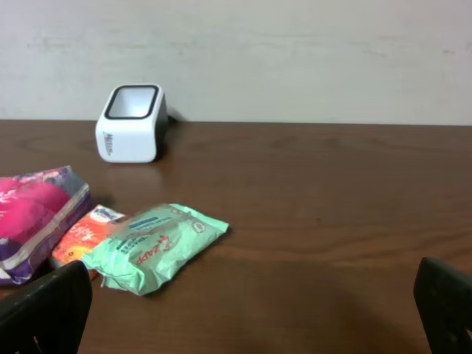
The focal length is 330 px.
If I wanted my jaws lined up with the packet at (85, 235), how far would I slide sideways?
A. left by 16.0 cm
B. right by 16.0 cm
A
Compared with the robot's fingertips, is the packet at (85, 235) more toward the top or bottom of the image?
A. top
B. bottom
A
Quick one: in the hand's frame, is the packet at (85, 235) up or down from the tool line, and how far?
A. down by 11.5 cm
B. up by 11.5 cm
A
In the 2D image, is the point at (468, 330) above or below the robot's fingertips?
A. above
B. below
B
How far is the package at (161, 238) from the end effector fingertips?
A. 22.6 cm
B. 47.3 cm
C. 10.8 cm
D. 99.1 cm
A
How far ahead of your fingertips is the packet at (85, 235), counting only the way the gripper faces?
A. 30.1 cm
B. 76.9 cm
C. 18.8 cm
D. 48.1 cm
C
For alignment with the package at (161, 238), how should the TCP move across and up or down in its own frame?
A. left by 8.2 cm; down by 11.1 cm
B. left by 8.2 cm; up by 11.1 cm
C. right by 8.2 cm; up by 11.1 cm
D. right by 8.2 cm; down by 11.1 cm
A
